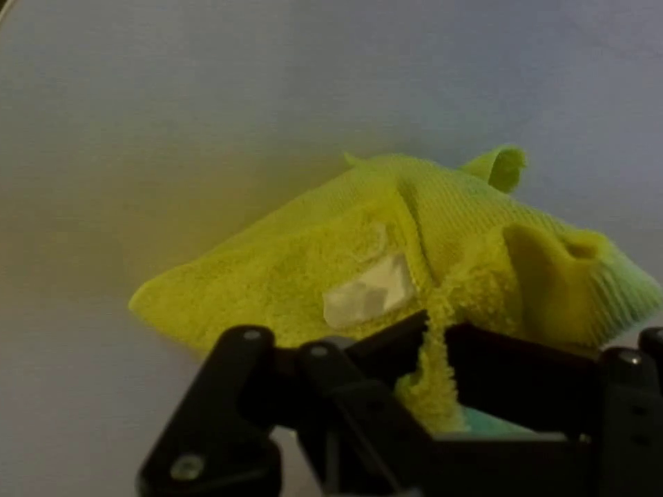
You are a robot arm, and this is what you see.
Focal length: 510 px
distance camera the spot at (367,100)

Somewhere near 25.6 cm.

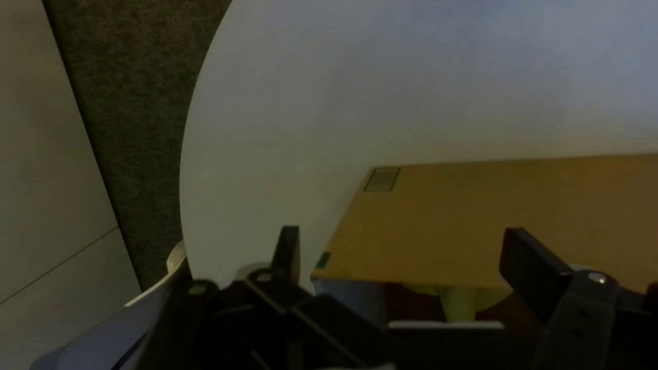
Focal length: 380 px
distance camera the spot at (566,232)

Somewhere near 35.7 cm.

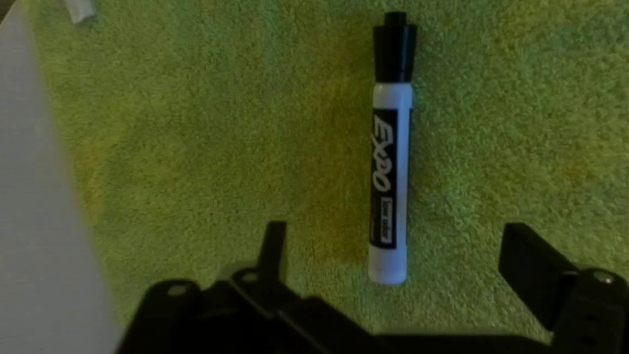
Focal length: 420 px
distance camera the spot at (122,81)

Somewhere near 24.3 cm.

